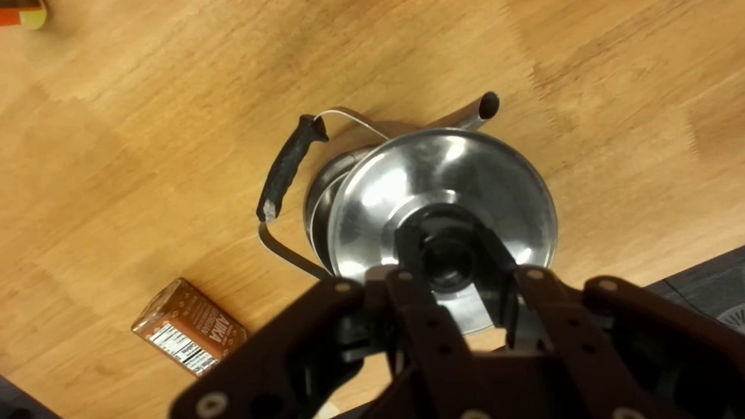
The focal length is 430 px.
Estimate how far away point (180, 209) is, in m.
0.34
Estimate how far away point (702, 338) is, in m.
0.10
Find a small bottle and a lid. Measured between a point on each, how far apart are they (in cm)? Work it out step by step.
Small bottle: at (182, 323), depth ≈ 34.6 cm
Lid: at (443, 164), depth ≈ 16.8 cm
Offset across the image ≈ 21.3 cm
Depth offset = 34.6 − 16.8 = 17.8 cm
Straight-line distance = √(offset across the image² + depth offset²) = √(21.3² + 17.8²) = 27.8 cm
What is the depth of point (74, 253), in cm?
36.7
